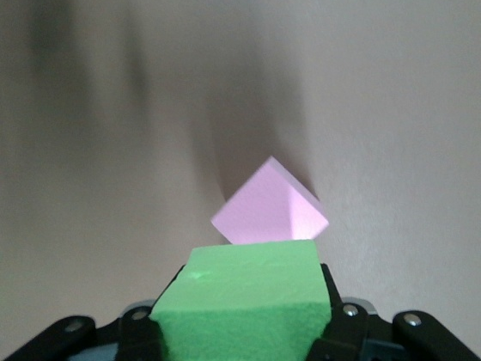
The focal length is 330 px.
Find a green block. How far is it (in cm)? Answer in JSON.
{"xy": [241, 302], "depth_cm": 10.7}
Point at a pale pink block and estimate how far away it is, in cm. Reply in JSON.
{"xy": [271, 208], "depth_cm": 23.1}
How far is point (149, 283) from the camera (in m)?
0.308
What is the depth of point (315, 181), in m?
0.291
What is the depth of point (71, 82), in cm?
29.9
